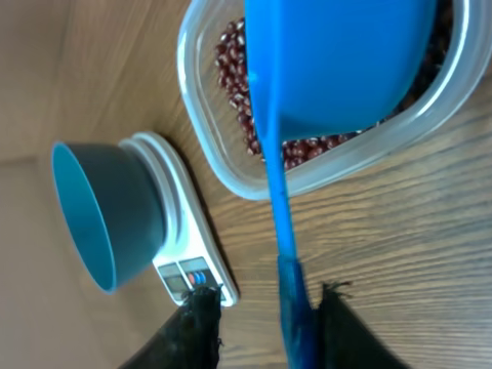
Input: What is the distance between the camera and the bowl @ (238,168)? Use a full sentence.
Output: Along the camera's viewing axis, the bowl @ (238,168) is 7.9 inches out.
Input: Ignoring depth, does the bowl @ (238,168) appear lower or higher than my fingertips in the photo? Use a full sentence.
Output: In the photo, the bowl @ (238,168) appears higher than the fingertips.
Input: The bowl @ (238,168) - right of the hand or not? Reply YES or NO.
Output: NO
